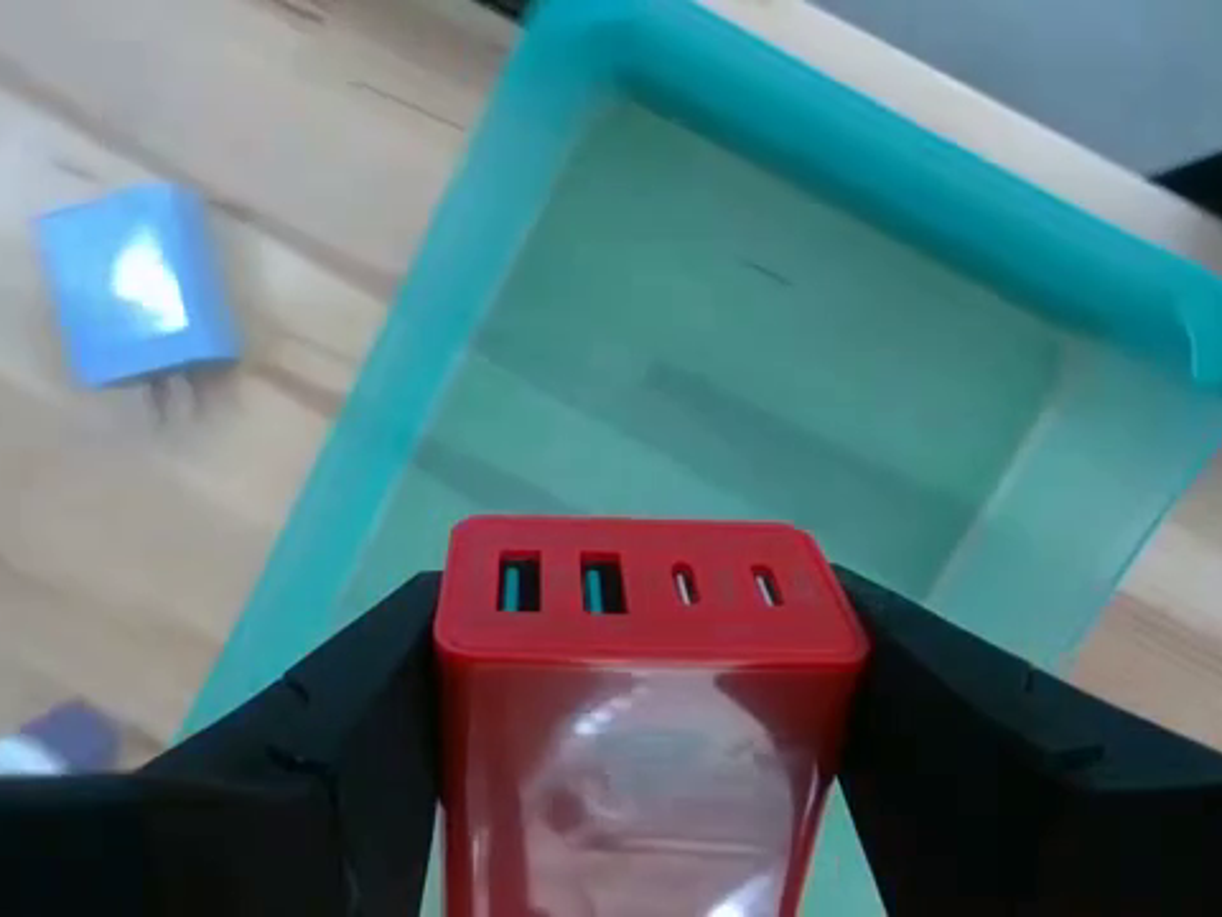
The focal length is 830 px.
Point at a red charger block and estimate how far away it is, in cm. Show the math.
Location: (645, 683)
Edge pixels: (441, 717), (843, 717)
Apparent size = 843 - 441 = 402 px
Physical size: about 4.1 cm
Distance from the camera = focal length * physical size / apparent size = 830 * 4.1 / 402 = 8.5 cm
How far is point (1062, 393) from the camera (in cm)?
24.6
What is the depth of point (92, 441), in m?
0.283
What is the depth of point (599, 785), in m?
0.085
